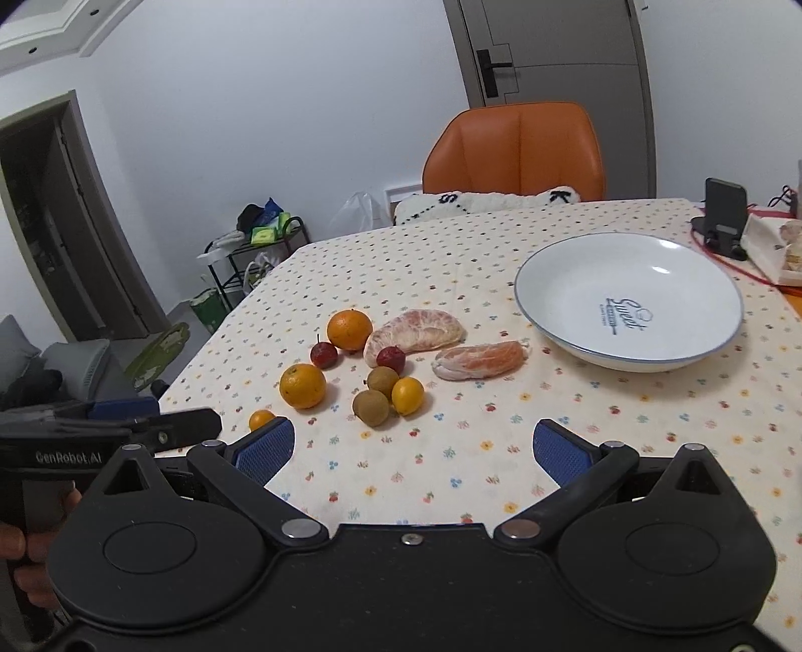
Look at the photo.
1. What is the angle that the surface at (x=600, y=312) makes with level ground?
1 deg
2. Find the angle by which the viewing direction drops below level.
32 deg
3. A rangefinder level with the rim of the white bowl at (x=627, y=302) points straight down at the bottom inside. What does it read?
3.4 cm
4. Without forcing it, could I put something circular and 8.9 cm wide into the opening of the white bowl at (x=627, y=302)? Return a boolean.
true
